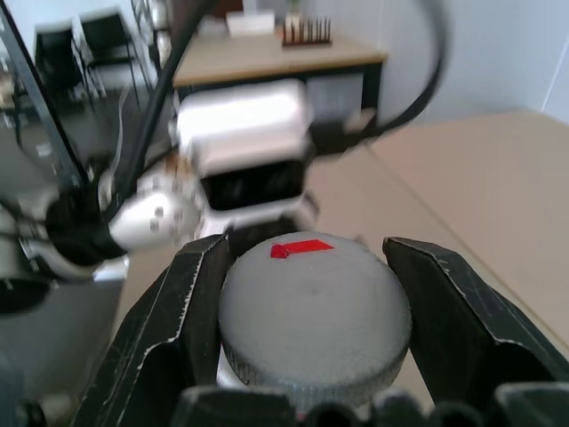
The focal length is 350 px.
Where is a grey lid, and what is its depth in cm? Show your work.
Position in the image: (315, 324)
Edge pixels: (221, 328), (409, 312)
Span in pixels = √((409 - 221)² + (328 - 312)²) = 189 px
Physical span ≈ 4.3 cm
Depth = focal length × physical span / span in pixels = 350 × 4.3 / 189 = 8.0 cm
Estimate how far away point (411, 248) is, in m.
0.087
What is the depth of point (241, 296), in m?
0.084
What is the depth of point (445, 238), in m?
0.422
